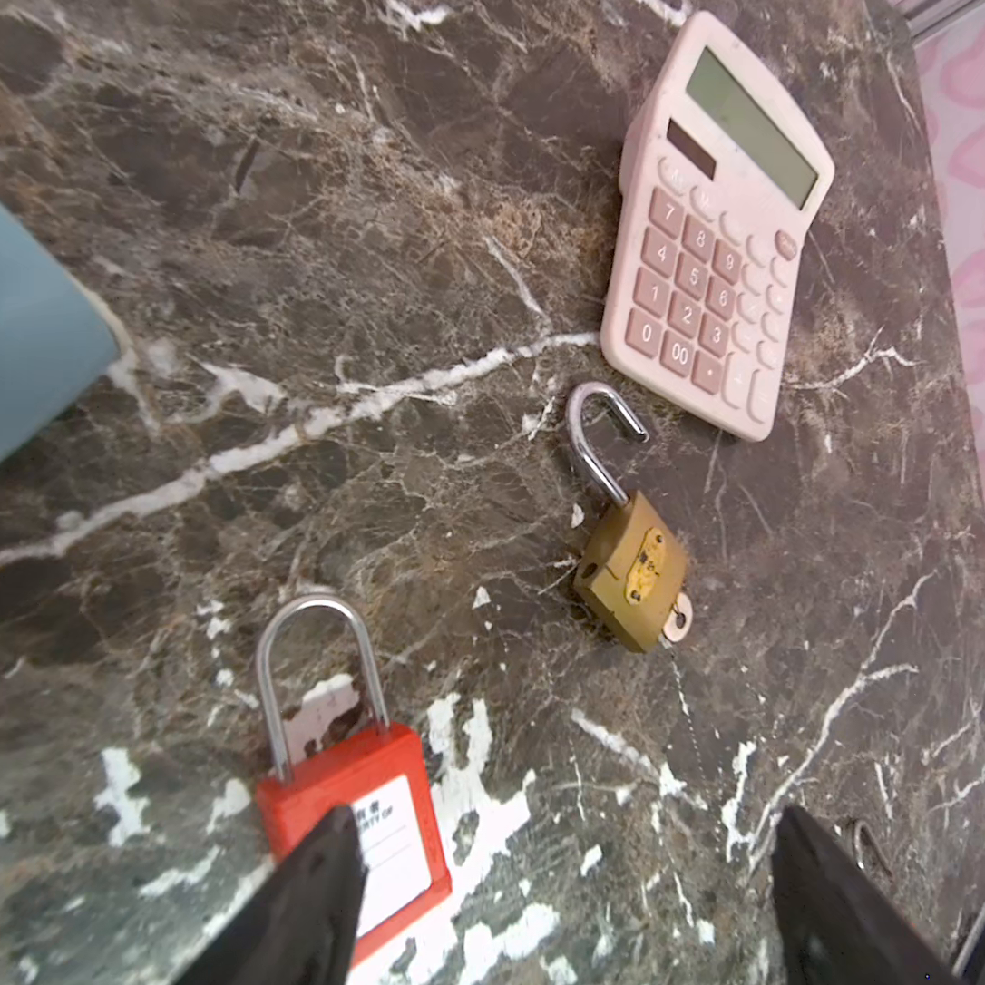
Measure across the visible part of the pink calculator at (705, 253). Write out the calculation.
Real size ≈ 15.0 cm
Edge pixels: (670, 399), (754, 55)
Size in pixels = √((754 − 670)² + (399 − 55)²) = 354 px
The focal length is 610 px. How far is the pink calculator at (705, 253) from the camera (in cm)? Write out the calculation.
Depth = focal length × real size / size in pixels = 610 × 15.0 / 354 = 25.8 cm
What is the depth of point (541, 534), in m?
0.228
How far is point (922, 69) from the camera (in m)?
0.619
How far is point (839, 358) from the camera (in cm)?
40.4
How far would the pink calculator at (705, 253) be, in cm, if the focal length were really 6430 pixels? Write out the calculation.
Depth = focal length × real size / size in pixels = 6430 × 15.0 / 354 = 272.5 cm
